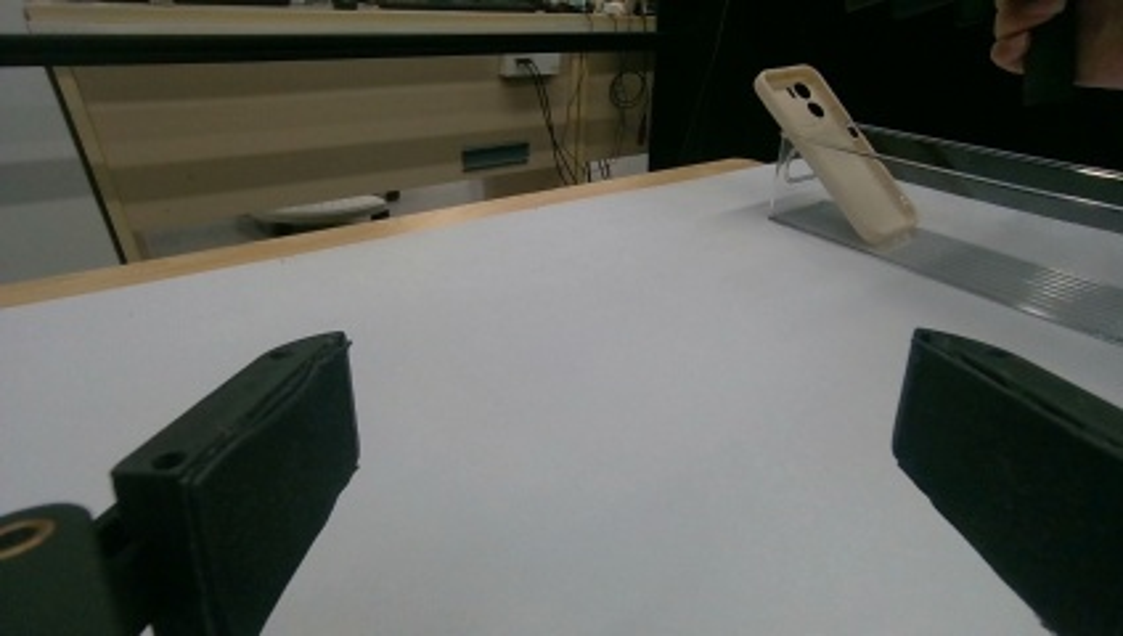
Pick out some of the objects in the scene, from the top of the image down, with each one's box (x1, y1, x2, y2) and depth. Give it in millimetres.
beige phone case: [755, 66, 916, 244], 491 mm
clear acrylic rack: [771, 125, 1123, 344], 377 mm

